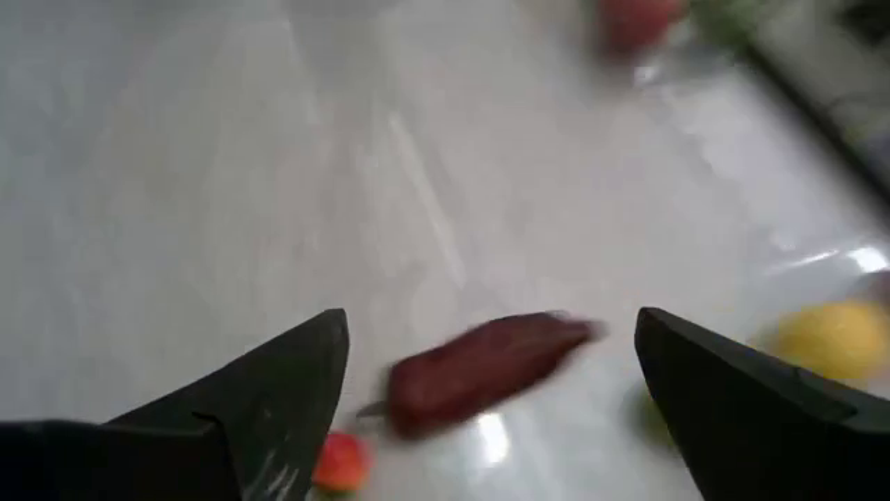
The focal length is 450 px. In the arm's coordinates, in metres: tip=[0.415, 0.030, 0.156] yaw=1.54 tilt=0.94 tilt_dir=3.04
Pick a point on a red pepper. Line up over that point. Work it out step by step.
Red pepper: at (449, 382)
Spot straight below the gripper: (437, 447)
Error right in the picture ≈ 0.002 m
Error up in the picture ≈ 0.024 m
Picture right, in the arm's axes = (cos(yaw), sin(yaw)) = (cos(1.54), sin(1.54)) = (0.031, 1.000)
Picture up, in the arm's axes = (-sin(yaw), cos(yaw)) = (-1.000, 0.031)
Move = error right × picture right + error up × picture up = 0.002 × (0.031, 1.000) + 0.024 × (-1.000, 0.031) = (-0.024, 0.003) m
Target = tip + move = (0.415, 0.030) + (-0.024, 0.003) = (0.391, 0.033) m
Distance to move = √((-0.024)² + 0.003²) = 0.024 m
Lined up already (within 0.02 m)? 0.024 ≥ 0.02, so no
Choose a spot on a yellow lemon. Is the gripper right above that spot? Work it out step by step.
Yellow lemon: at (829, 340)
Spot straight below the gripper: (437, 447)
Error right in the picture ≈ 0.214 m
Error up in the picture ≈ 0.054 m
Picture right, in the arm's axes = (cos(yaw), sin(yaw)) = (cos(1.54), sin(1.54)) = (0.031, 1.000)
Picture up, in the arm's axes = (-sin(yaw), cos(yaw)) = (-1.000, 0.031)
Move = error right × picture right + error up × picture up = 0.214 × (0.031, 1.000) + 0.054 × (-1.000, 0.031) = (-0.047, 0.216) m
Target = tip + move = (0.415, 0.030) + (-0.047, 0.216) = (0.368, 0.246) m
Distance to move = √((-0.047)² + 0.216²) = 0.221 m
Lined up (within 0.02 m)? 0.221 ≥ 0.02, so no
